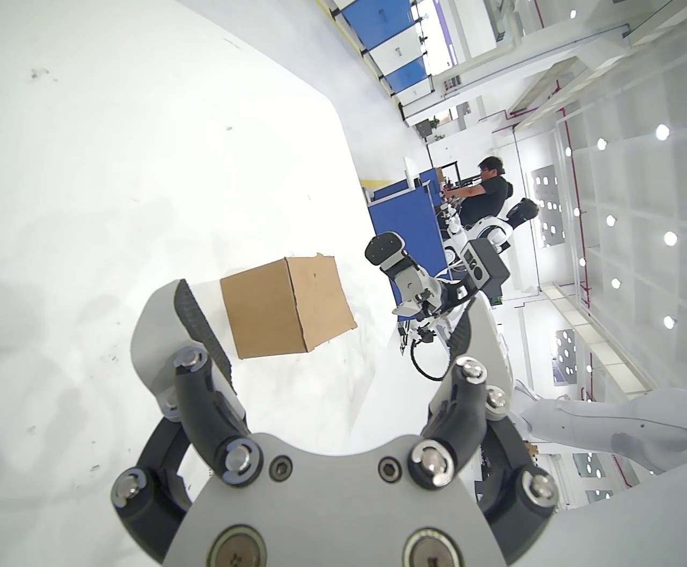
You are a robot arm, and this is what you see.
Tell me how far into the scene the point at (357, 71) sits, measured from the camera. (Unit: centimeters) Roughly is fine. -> Approximately 360 cm.
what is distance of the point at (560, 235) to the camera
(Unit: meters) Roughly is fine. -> Approximately 5.28 m.
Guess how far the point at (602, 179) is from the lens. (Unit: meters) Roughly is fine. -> Approximately 4.34 m.
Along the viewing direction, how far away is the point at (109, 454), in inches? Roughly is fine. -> Approximately 6 in.
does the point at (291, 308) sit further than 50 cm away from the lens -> No.
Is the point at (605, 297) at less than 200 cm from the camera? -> No.
